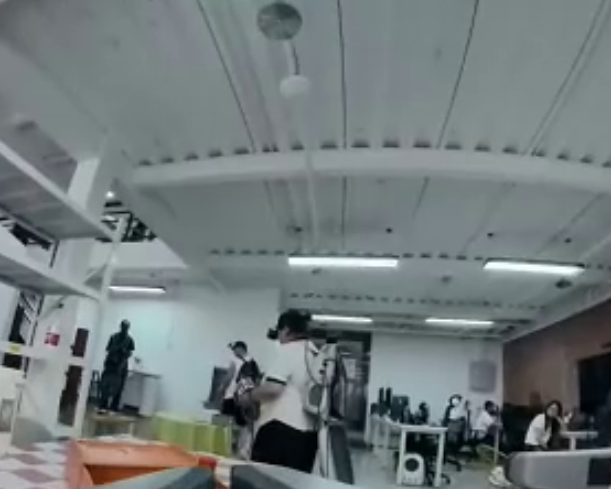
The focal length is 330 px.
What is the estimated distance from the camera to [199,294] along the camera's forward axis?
498.0cm

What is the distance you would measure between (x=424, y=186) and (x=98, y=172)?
2822mm

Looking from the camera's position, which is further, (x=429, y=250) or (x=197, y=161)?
(x=429, y=250)

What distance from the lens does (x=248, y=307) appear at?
4899 millimetres

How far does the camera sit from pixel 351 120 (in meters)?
2.493

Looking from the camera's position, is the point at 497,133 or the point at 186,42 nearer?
the point at 186,42

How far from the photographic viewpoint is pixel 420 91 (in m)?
2.222

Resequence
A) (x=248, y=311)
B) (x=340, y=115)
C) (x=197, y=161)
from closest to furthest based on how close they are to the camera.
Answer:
(x=340, y=115)
(x=197, y=161)
(x=248, y=311)

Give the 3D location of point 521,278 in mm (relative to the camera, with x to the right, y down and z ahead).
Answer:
(3156, 391, 4687)

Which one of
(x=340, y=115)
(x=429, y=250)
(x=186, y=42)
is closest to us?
(x=186, y=42)

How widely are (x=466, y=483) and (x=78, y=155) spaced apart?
19.182 feet

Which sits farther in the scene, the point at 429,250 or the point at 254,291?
the point at 254,291

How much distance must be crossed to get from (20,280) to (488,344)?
21.871 feet

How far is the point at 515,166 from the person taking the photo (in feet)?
8.526

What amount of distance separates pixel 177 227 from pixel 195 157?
126.2 centimetres

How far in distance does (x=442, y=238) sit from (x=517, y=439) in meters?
3.924

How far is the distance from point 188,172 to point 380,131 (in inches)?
62.55

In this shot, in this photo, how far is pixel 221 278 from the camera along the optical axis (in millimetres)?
5001

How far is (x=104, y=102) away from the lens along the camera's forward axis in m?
2.195

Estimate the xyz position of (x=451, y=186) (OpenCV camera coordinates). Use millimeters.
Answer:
(1335, -550, 3118)

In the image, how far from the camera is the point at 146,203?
123.45 inches

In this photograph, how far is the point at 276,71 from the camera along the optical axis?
2.099m

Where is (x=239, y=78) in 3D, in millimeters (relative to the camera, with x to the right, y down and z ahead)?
(-391, -1114, 2129)
